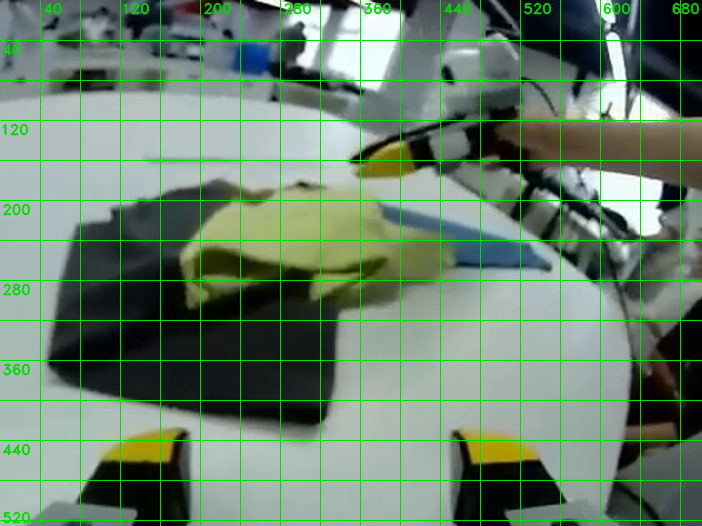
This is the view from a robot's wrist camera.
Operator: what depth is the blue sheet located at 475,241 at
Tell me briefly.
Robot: Maybe 49.9 cm.
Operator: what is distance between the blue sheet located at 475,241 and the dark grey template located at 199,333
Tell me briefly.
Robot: Straight line: 42.7 cm.
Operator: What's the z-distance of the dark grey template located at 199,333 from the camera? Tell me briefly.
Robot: Roughly 18.0 cm from the viewpoint.
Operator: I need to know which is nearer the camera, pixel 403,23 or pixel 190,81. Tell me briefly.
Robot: Looks like pixel 190,81.
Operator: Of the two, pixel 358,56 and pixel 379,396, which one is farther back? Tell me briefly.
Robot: I think pixel 358,56.
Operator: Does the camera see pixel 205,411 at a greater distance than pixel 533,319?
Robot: no
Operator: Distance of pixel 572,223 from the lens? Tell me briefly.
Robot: That's 180.1 cm.
